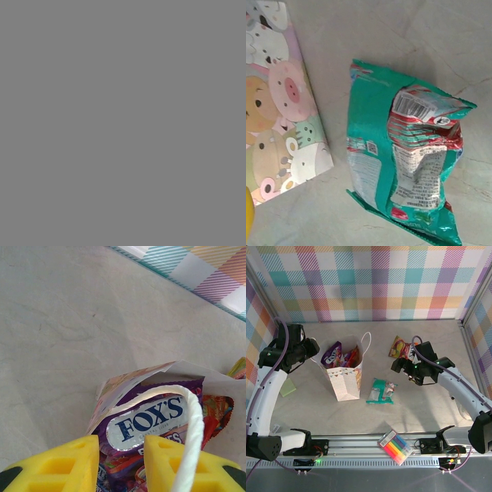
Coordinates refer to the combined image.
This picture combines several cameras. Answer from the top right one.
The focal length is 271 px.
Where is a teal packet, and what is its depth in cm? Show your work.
Pixel: (402, 172)
Opposite edges: (399, 224), (414, 77)
Apparent size = sqrt((414 - 399)**2 + (224 - 77)**2) = 148 px
Physical size ~ 12.6 cm
Distance = focal length * physical size / apparent size = 271 * 12.6 / 148 = 23.1 cm
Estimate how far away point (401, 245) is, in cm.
29.9
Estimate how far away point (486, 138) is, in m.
0.221
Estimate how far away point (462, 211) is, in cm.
24.7
